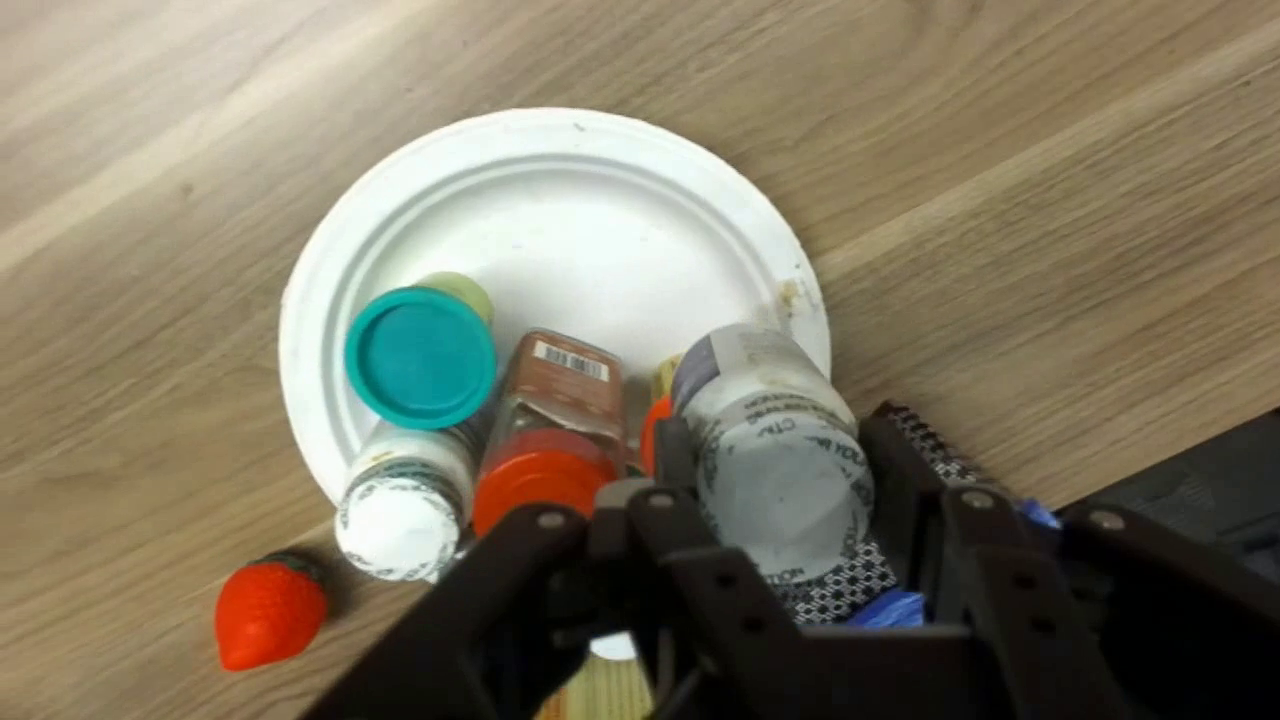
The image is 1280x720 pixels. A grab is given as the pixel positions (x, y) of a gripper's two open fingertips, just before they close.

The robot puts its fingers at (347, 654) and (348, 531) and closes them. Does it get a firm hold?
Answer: No

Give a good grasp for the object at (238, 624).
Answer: [[215, 546], [316, 654]]

